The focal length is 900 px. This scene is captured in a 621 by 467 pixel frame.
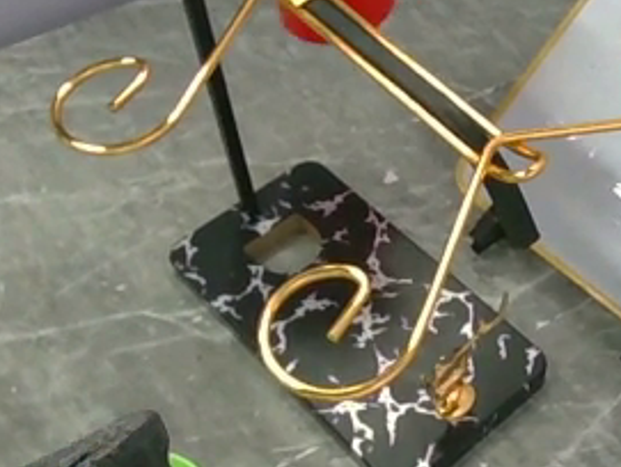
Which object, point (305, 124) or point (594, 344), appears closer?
point (594, 344)

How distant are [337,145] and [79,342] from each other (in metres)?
0.254

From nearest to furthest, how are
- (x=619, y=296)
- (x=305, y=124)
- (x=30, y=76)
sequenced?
(x=619, y=296) < (x=305, y=124) < (x=30, y=76)

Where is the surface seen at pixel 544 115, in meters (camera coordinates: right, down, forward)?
(0.170, -0.086, 0.649)

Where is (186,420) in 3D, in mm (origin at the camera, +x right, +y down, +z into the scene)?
(-81, 125, 616)

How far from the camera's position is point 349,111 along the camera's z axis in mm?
781

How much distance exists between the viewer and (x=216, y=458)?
0.593 m

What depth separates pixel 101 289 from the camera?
69.5 cm

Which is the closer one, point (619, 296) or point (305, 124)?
point (619, 296)

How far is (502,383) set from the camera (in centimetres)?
57.6

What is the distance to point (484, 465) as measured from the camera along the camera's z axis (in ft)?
1.841

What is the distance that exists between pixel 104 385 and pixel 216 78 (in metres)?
0.222

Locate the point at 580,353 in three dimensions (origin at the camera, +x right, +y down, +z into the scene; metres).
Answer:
(0.187, 0.083, 0.602)

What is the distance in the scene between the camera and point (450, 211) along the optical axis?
2.291 ft

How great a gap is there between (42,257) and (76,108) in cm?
15.9

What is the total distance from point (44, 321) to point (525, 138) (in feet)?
1.444

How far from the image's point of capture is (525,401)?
22.96 inches

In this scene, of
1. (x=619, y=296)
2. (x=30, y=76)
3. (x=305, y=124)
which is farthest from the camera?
(x=30, y=76)

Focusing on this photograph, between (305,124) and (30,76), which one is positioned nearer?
(305,124)

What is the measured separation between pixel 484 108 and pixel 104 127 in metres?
0.319

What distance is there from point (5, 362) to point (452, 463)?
32.2cm

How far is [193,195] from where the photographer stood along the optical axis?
74.3 centimetres

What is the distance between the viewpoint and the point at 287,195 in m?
0.704
